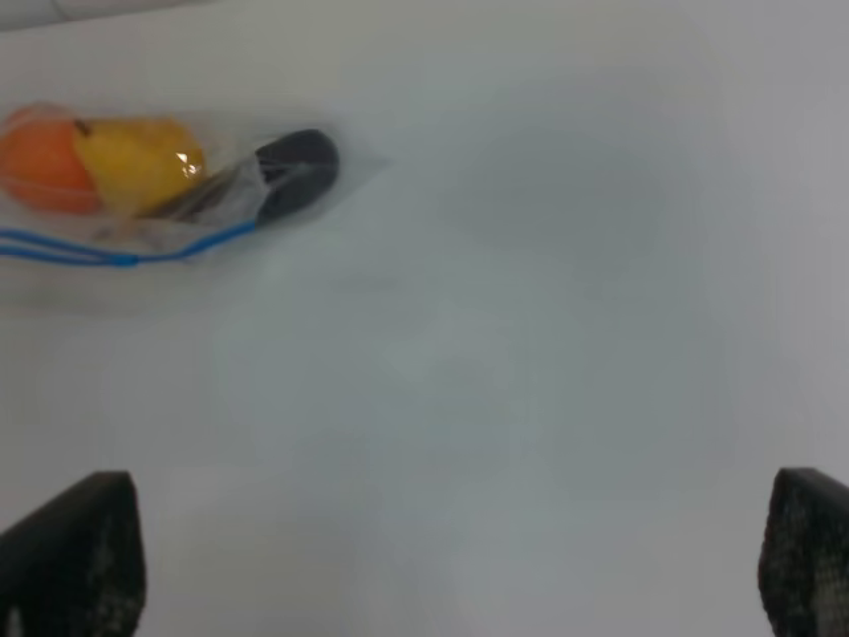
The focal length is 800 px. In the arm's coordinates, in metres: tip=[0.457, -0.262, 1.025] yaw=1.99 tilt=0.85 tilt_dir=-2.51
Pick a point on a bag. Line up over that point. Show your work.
Bag: pixel (174, 179)
Spot straight below the gripper: below the image
Error right in the image ≈ -0.221 m
Error up in the image ≈ 0.270 m
Image right, in the arm's axes = (cos(yaw), sin(yaw)) = (cos(1.99), sin(1.99)) = (-0.407, 0.913)
Image up, in the arm's axes = (-sin(yaw), cos(yaw)) = (-0.913, -0.407)
Move = error right × image right + error up × image up = -0.221 × (-0.407, 0.913) + 0.270 × (-0.913, -0.407) = (-0.157, -0.312) m
Goal = tip + move = (0.457, -0.262) + (-0.157, -0.312) = (0.300, -0.574) m
Length of the move = √((-0.157)² + (-0.312)²) = 0.349 m
Already lined up (within 0.02 m)? 0.349 ≥ 0.02, so no
